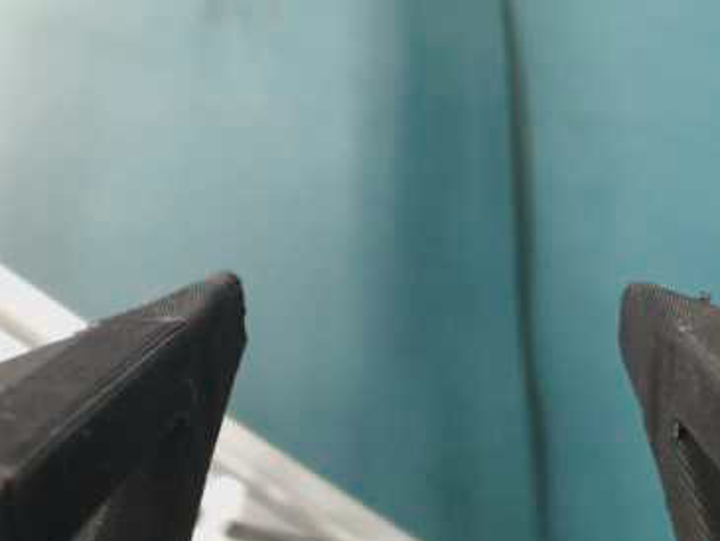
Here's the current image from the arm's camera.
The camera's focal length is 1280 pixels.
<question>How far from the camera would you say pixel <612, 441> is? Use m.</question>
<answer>It's roughly 0.455 m from the lens.</answer>
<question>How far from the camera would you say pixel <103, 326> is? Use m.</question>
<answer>It's roughly 0.134 m from the lens.</answer>
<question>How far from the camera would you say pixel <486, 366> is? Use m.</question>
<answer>It's roughly 0.463 m from the lens.</answer>
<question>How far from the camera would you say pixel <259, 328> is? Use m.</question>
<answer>It's roughly 0.454 m from the lens.</answer>
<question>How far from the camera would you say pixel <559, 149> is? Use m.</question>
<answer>It's roughly 0.528 m from the lens.</answer>
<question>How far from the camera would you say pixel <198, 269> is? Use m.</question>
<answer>It's roughly 0.464 m from the lens.</answer>
